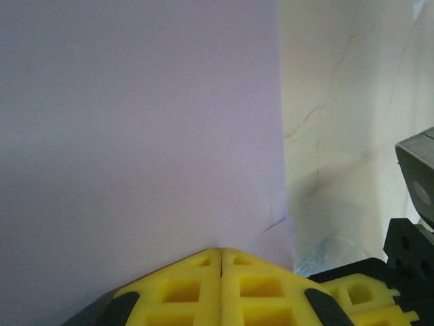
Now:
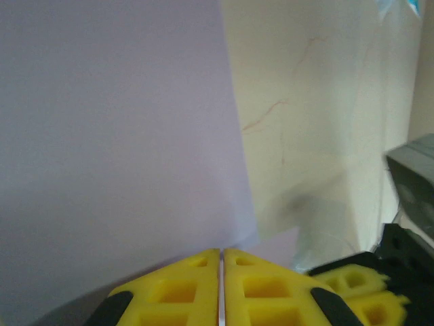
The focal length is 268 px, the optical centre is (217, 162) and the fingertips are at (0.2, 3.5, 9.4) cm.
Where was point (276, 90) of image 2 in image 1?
[315, 95]
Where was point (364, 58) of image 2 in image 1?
[400, 58]
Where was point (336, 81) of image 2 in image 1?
[372, 83]
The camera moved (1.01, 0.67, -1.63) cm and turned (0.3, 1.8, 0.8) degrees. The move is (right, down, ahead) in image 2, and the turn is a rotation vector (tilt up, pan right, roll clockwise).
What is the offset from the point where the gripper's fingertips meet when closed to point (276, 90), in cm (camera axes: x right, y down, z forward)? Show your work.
Match in image 1: (315, 95)
Lens distortion: small
Corrected for the turn = (315, 95) rotated by (-0.3, -1.8, -0.8) degrees = (305, 96)
Parallax in x = 305 - 276 = 29 px
Pixels from centre = 305 - 217 = 88 px
Depth = (focal length * move right - pixels from centre * move ahead) / parallax = (268 * 1.01 - 88 * (-1.63)) / 29 = (270.68 - (-143.44)) / 29 = 414.12 / 29 = 14.3 cm
Right of the camera = (x - centre x) * depth / focal length = (276 - 217) * 14.3 / 268 = 3.1 cm
Down from the camera = (y - centre y) * depth / focal length = (90 - 162) * 14.3 / 268 = -3.8 cm
From the fingertips = (right, down, depth) - fingertips = (3.1, -3.8, 14.3) - (0.2, 3.5, 9.4) = (2.9, -7.3, 4.9) cm
Between the fingers? no
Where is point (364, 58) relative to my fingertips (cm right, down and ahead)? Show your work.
Match in image 1: (400, 58)
Lens distortion: small
Corrected for the turn = (400, 58) rotated by (-0.3, -1.8, -0.8) degrees = (386, 59)
Parallax in x = 386 - 364 = 22 px
Pixels from centre = 386 - 217 = 169 px
Depth = (focal length * move right - pixels from centre * move ahead) / parallax = (268 * 1.01 - 169 * (-1.63)) / 22 = (270.68 - (-275.47)) / 22 = 546.15 / 22 = 24.8 cm
Right of the camera: about 13.8 cm
Down from the camera: about -9.7 cm
From the fingertips = (right, down, depth) - fingertips = (13.8, -9.7, 24.8) - (0.2, 3.5, 9.4) = (13.6, -13.2, 15.4) cm
Between the fingers? no
